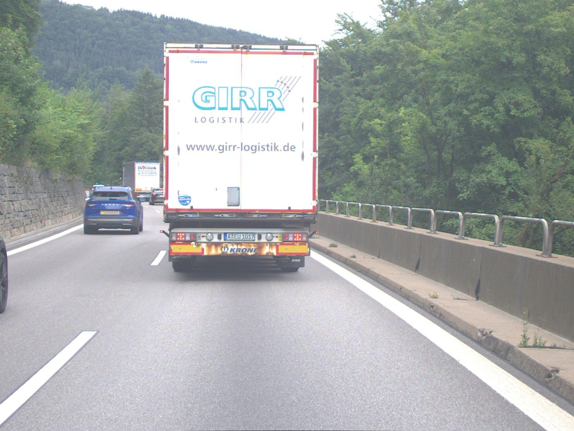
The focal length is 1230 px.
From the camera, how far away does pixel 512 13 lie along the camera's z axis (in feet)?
123

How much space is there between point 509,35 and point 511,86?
146 inches

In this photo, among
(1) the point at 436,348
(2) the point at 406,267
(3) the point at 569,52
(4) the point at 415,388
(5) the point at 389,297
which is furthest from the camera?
(3) the point at 569,52

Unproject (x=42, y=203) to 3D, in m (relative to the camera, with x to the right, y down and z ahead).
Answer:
(-8.49, -0.41, 42.68)

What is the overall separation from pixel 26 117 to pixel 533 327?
1150 inches

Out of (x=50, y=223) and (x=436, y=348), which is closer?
(x=436, y=348)

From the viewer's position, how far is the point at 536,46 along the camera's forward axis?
126 ft

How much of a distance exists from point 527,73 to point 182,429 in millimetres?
32278

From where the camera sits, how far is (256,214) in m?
19.6

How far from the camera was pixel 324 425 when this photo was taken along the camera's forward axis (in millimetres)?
8069

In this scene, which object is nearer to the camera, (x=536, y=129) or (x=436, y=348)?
(x=436, y=348)

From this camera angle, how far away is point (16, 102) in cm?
3927

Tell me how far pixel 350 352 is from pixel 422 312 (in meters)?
3.97

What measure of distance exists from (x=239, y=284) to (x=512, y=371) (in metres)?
10.1

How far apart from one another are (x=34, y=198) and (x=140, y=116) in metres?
22.6

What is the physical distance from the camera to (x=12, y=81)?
134 feet

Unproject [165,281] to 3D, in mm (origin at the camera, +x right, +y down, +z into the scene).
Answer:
(-2084, 1120, 21087)

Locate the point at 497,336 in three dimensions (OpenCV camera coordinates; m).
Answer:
(2.09, 1.19, 12.26)

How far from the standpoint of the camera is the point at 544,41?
38651 mm

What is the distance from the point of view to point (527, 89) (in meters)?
38.5

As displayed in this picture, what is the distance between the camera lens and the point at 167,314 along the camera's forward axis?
15.5 meters

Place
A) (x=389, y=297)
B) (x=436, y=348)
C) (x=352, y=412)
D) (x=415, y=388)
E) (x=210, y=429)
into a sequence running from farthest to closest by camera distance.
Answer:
(x=389, y=297), (x=436, y=348), (x=415, y=388), (x=352, y=412), (x=210, y=429)

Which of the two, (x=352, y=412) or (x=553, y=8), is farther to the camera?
(x=553, y=8)
